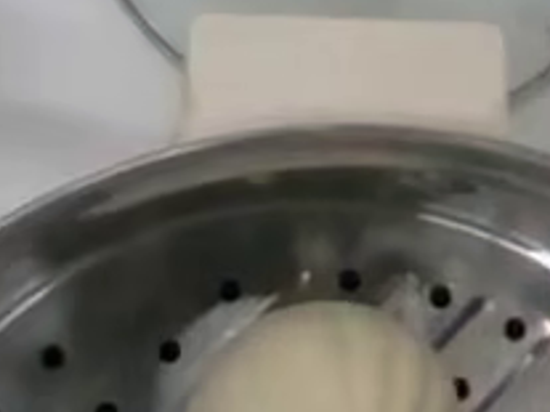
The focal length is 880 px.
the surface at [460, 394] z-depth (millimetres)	259
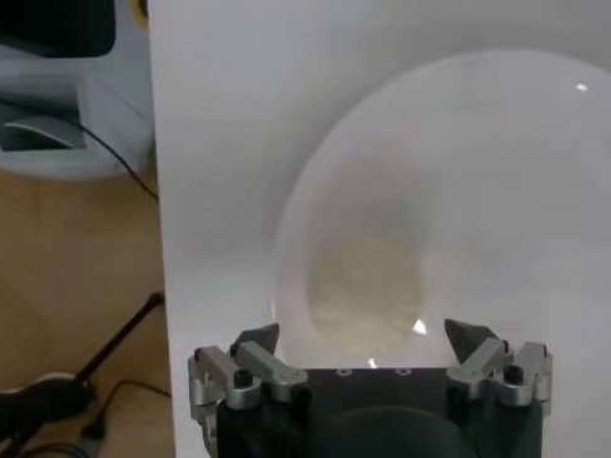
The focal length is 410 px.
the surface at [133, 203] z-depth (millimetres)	1054
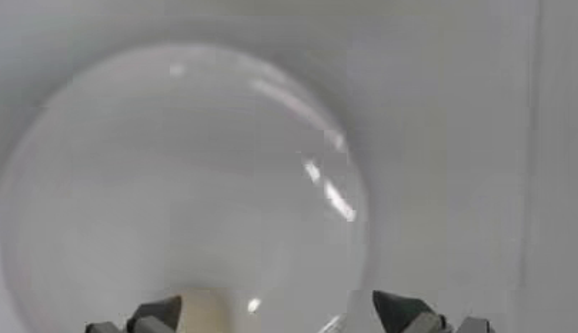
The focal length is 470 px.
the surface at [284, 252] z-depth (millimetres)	437
